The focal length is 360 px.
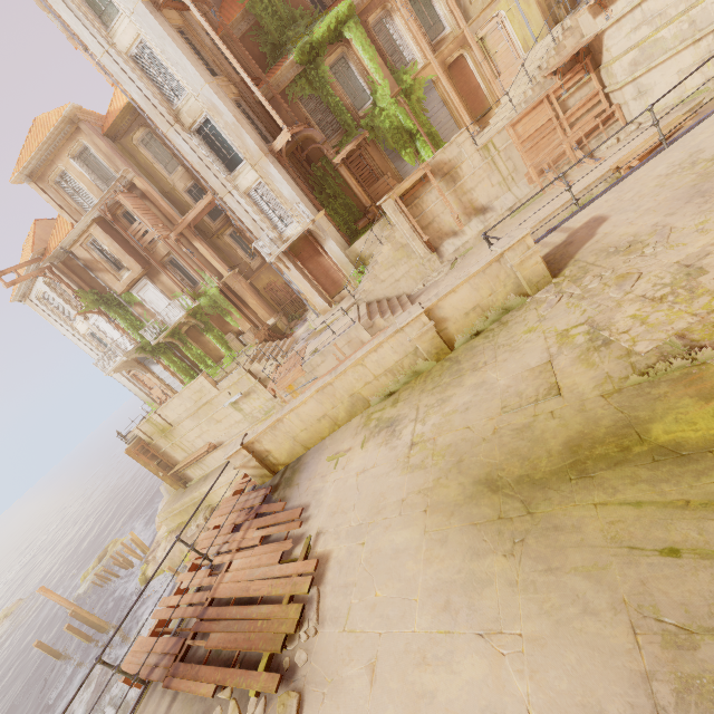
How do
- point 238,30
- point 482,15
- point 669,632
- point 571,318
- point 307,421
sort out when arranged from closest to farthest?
point 669,632 < point 571,318 < point 307,421 < point 482,15 < point 238,30

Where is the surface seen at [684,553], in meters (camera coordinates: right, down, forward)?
(2.60, 1.56, 2.83)

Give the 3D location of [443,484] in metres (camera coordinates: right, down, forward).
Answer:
(1.21, 1.79, 5.00)

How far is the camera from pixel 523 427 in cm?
481

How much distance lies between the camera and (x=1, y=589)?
7194 centimetres

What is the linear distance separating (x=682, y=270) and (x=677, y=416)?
2626 millimetres

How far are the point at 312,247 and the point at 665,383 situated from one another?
18806mm

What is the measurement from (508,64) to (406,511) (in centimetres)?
2435

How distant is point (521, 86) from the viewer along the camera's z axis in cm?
1684

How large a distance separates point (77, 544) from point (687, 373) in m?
76.0

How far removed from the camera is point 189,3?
16141 millimetres

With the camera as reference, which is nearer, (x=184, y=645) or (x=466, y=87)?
(x=184, y=645)

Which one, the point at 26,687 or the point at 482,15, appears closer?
the point at 482,15

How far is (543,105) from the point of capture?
51.5 feet

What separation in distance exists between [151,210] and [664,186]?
1028 inches

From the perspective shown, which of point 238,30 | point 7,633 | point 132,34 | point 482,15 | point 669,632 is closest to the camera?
point 669,632

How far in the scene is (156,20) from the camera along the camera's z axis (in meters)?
16.1

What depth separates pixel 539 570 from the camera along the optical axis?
342 cm

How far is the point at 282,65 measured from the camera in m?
18.5

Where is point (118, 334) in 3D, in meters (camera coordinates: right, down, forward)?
(-17.91, -1.72, 26.84)

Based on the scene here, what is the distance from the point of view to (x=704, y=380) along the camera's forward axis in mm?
3705

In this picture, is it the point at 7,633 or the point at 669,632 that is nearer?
the point at 669,632

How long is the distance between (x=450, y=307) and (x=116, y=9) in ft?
71.6
